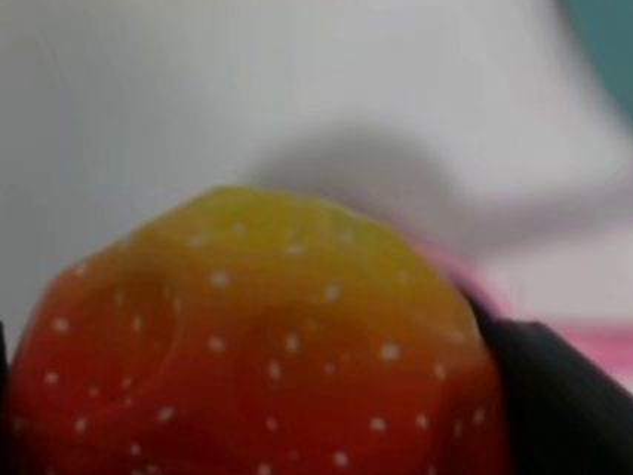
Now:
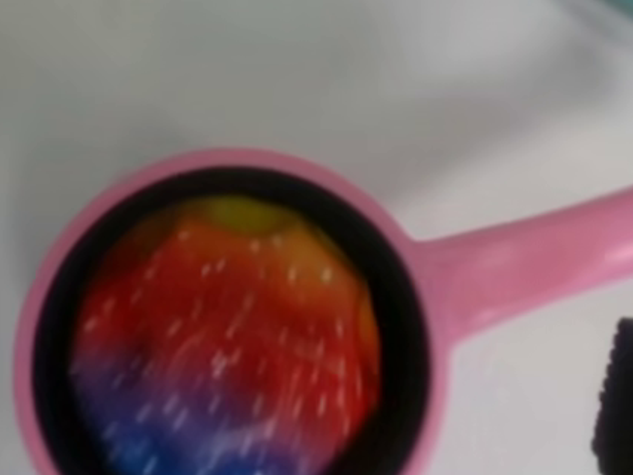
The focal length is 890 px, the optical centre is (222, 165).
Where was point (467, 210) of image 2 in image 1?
[514, 298]
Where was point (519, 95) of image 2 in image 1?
[569, 225]
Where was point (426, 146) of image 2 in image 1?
[494, 250]
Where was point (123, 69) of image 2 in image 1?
[287, 165]
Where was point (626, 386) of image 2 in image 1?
on the gripper
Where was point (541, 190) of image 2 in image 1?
[569, 293]
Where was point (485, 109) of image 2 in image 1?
[542, 230]
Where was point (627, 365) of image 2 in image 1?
on the gripper
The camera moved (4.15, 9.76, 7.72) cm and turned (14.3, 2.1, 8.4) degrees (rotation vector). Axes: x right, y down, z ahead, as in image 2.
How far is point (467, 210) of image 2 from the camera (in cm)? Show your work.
Match in image 1: (514, 298)
Lens distortion: small
Without the rotation = (514, 298) rotated by (-14.3, -2.1, -8.4) degrees = (530, 489)
Parallax in y = 489 - 210 = 279 px
Pixels from centre = 489 - 165 = 324 px
Depth = (focal length * move down - pixels from centre * move ahead) / parallax = (890 * 9.76 - 324 * 7.72) / 279 = (8686.4 - 2501.28) / 279 = 6185.12 / 279 = 22.2 cm
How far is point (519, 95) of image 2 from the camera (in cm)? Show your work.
Match in image 1: (569, 225)
Lens distortion: small
Without the rotation = (569, 225) rotated by (-14.3, -2.1, -8.4) degrees = (567, 402)
Parallax in y = 402 - 95 = 307 px
Pixels from centre = 402 - 165 = 237 px
Depth = (focal length * move down - pixels from centre * move ahead) / parallax = (890 * 9.76 - 237 * 7.72) / 307 = (8686.4 - 1829.64) / 307 = 6856.76 / 307 = 22.3 cm
